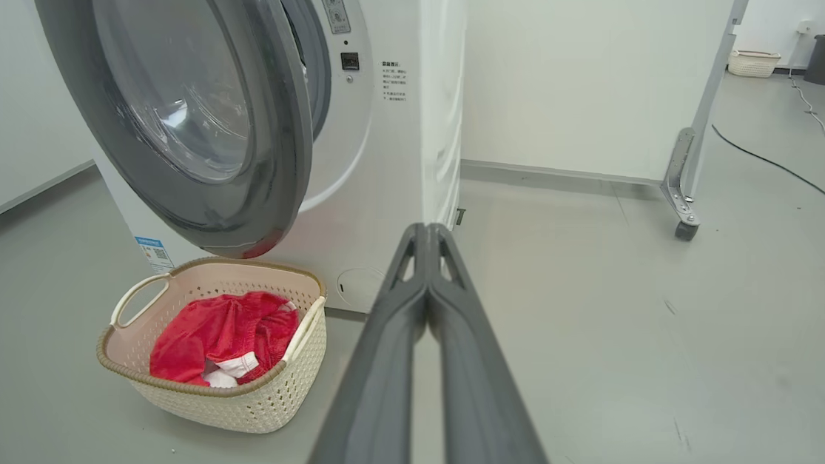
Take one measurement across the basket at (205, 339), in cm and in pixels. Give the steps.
True size ~ 29.0 cm
Edges: (111, 323), (322, 359)
Size in the image = sqrt((322 - 111)**2 + (359 - 323)**2) = 214 px
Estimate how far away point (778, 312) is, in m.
0.66
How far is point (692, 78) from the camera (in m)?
0.80
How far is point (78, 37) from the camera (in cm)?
46.7
